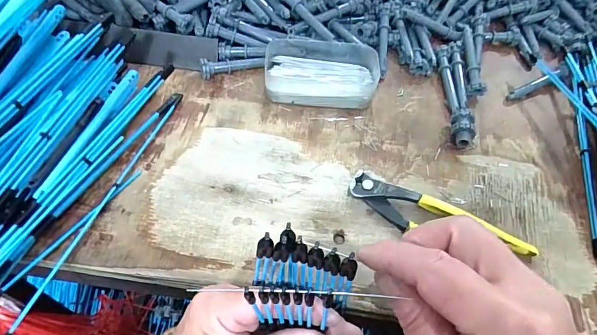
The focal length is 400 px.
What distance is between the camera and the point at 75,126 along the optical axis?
0.344m

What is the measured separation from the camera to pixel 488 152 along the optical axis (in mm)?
413

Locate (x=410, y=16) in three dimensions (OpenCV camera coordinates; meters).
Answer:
(0.137, -0.185, 0.488)

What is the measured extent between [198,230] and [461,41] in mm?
380

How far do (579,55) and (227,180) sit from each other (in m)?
0.455

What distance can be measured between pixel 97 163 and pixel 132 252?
0.089m

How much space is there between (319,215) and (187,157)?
5.39 inches

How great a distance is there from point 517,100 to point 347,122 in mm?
209

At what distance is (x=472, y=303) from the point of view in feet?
0.475

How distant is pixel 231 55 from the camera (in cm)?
44.9

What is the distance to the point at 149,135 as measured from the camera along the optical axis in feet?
1.268

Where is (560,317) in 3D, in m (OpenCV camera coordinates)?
(0.093, 0.053, 0.142)

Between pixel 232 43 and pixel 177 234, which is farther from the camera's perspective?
pixel 232 43

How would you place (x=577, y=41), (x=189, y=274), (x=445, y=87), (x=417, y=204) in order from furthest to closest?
1. (x=577, y=41)
2. (x=445, y=87)
3. (x=417, y=204)
4. (x=189, y=274)

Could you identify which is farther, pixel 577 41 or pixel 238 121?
pixel 577 41

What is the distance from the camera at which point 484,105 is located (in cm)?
45.6

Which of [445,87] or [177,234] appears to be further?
[445,87]

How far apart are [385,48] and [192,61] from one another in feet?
0.732

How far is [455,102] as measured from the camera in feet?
1.445

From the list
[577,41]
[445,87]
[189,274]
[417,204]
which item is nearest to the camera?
[189,274]

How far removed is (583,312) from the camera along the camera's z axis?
1.050ft

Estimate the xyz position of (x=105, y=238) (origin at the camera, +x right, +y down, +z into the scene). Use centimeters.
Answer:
(-15.8, 5.8, 32.7)

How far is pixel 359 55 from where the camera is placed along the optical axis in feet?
1.467
